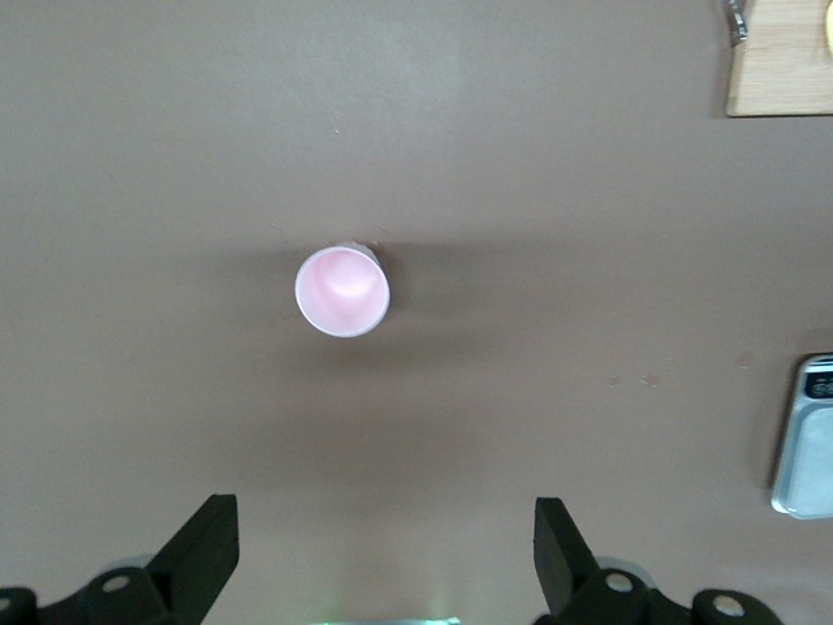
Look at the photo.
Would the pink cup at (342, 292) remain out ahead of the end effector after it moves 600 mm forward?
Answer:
No.
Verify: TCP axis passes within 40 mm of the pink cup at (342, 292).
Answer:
No.
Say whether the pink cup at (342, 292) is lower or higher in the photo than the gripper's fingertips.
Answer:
Higher.
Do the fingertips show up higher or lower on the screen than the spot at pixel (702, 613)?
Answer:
Higher.
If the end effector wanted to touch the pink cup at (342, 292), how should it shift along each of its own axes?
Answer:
Left by 63 mm, up by 59 mm, forward by 315 mm.
